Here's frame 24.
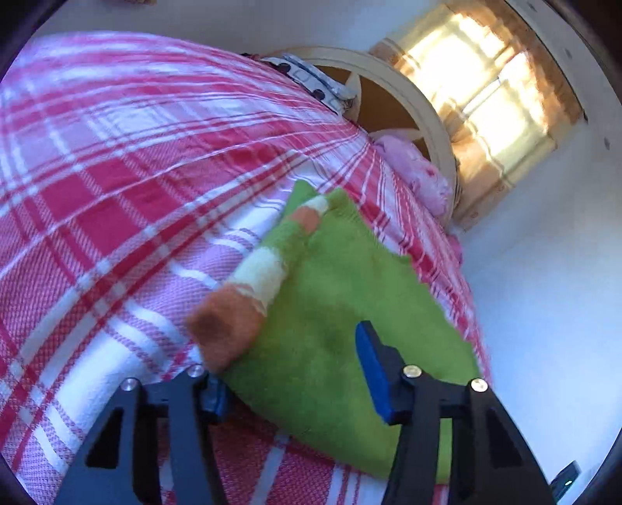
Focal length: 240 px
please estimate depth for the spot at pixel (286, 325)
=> Around 10.4 cm
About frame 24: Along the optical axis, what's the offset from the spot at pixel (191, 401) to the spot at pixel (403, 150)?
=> Around 111.1 cm
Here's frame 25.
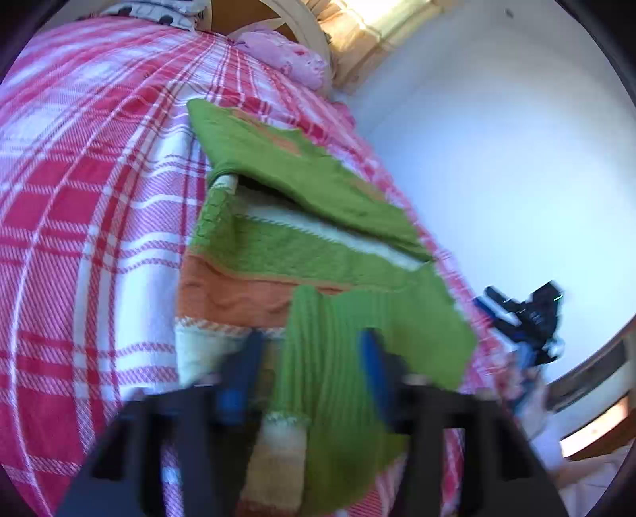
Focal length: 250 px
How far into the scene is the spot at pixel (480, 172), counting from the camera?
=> Around 124.5 cm
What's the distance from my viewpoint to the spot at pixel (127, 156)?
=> Around 13.4 cm
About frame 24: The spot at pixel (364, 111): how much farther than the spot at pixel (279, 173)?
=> Around 110.3 cm
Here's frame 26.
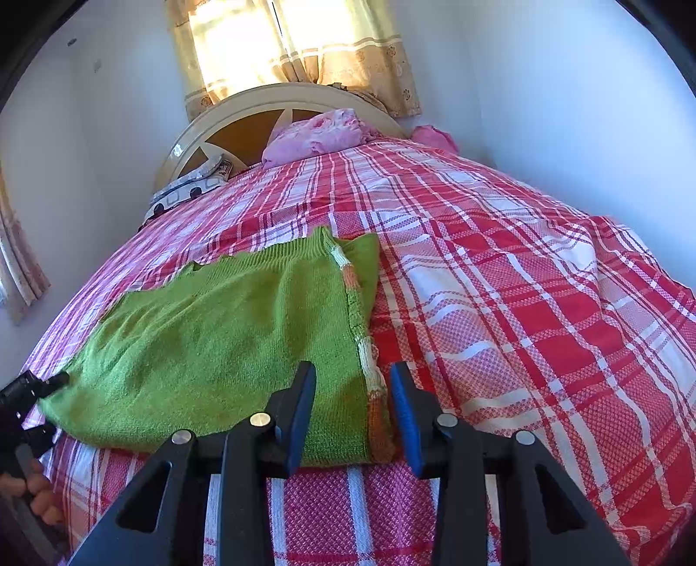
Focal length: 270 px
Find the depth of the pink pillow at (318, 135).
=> Around 111.1 cm
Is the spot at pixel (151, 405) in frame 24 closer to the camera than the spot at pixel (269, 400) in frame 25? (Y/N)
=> Y
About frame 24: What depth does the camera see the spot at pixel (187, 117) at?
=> Around 19.7 cm
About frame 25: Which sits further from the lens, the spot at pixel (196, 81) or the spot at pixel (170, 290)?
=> The spot at pixel (196, 81)
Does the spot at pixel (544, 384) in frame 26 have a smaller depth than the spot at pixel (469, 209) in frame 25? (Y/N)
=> Y
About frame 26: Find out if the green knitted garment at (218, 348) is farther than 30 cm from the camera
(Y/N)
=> N
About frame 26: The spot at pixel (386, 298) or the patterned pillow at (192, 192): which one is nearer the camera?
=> The spot at pixel (386, 298)
